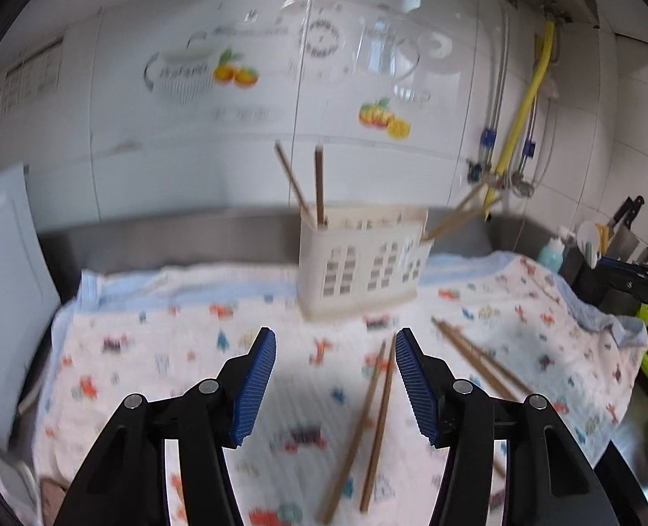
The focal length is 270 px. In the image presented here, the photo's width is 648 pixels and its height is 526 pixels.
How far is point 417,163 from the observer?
1.492 ft

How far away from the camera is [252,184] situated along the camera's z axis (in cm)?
39.4

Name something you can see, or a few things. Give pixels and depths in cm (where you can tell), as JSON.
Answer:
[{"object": "white slotted utensil holder", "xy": [359, 266], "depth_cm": 33.3}, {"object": "patterned cloth", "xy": [165, 332], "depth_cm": 30.8}, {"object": "white cutting board", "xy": [7, 266]}]

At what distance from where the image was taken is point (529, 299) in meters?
0.449

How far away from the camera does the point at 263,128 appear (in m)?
0.353

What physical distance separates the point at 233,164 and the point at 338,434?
375 millimetres

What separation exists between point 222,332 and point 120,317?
17.0cm

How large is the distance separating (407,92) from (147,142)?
41.9 cm

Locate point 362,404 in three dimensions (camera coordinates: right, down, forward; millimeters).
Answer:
(40, 151, 260)

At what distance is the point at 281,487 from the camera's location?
173 millimetres

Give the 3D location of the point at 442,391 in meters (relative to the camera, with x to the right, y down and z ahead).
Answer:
(0.037, 0.040, 0.072)

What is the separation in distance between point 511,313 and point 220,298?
0.504 meters

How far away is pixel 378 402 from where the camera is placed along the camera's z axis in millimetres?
262

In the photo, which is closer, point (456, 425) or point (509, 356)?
point (456, 425)

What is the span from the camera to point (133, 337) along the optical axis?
28.8 cm

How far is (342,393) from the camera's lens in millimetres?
271

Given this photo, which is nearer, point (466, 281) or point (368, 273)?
point (368, 273)

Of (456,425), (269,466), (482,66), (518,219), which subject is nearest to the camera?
(456,425)
